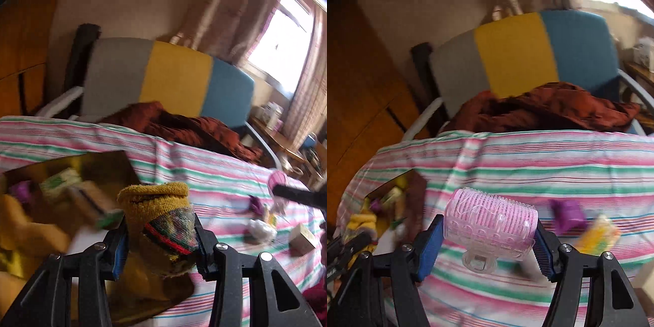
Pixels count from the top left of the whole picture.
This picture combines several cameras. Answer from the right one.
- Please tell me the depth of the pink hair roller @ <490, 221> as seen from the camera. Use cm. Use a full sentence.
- The pink hair roller @ <490, 221> appears at a camera distance of 8.9 cm.
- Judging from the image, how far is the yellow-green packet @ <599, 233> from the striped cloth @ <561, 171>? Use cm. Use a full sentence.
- The striped cloth @ <561, 171> lies at a distance from the yellow-green packet @ <599, 233> of about 14.1 cm.
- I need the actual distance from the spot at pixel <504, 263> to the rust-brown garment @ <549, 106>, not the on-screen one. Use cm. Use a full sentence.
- Going straight from the spot at pixel <504, 263> to the rust-brown garment @ <549, 106> covers 42.6 cm.
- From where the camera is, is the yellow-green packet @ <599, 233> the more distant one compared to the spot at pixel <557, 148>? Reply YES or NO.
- NO.
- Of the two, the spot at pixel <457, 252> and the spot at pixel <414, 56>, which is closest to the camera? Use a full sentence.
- Comparing the spot at pixel <457, 252> with the spot at pixel <414, 56>, the nearer to the camera is the spot at pixel <457, 252>.
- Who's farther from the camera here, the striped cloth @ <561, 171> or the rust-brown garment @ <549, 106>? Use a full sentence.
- As for the striped cloth @ <561, 171> and the rust-brown garment @ <549, 106>, the farther away is the rust-brown garment.
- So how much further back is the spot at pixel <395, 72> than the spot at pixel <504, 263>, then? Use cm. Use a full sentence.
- In this image, the spot at pixel <395, 72> is behind the spot at pixel <504, 263> by roughly 85.7 cm.
